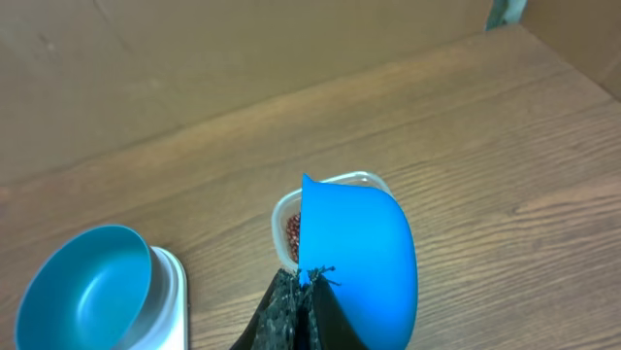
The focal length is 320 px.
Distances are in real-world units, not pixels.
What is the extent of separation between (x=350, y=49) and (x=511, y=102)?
0.303m

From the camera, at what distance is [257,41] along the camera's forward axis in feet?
1.809

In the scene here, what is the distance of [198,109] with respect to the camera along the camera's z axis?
0.629 metres

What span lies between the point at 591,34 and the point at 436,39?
246 millimetres

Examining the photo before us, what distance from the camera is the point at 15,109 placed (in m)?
0.533

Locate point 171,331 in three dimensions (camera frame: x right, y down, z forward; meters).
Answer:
(-0.178, 0.205, 0.407)

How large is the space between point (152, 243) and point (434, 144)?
490mm

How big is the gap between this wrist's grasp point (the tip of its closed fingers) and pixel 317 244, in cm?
1.4

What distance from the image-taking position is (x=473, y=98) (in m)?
0.560

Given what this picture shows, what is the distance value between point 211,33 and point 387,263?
1.738 feet

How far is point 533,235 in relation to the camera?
1.360ft

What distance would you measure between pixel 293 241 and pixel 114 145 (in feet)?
1.517

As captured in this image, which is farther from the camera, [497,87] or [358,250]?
[497,87]

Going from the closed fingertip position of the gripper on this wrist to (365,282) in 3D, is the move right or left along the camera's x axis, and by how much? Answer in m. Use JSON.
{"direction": "right", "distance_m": 0.017}

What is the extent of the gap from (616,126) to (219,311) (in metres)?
0.653

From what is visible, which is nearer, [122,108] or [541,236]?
[541,236]

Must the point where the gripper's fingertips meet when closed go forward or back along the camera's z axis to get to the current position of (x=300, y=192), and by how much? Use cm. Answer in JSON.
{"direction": "forward", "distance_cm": 33.4}

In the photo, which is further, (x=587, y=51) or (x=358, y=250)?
(x=587, y=51)

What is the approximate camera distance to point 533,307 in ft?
1.214

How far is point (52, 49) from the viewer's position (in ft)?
1.564

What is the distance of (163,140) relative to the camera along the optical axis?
641 millimetres

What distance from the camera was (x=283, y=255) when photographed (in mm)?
386

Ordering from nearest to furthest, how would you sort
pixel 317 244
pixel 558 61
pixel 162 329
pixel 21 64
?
pixel 317 244 → pixel 162 329 → pixel 21 64 → pixel 558 61

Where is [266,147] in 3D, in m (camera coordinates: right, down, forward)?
(-0.076, -0.048, 0.581)

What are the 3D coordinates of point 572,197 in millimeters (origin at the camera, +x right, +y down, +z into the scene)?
(368, 34, 432)

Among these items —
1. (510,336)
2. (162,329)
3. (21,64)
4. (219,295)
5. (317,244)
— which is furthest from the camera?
(21,64)

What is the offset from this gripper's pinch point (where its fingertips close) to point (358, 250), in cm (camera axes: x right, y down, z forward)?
(1.6, -1.1, 0.4)
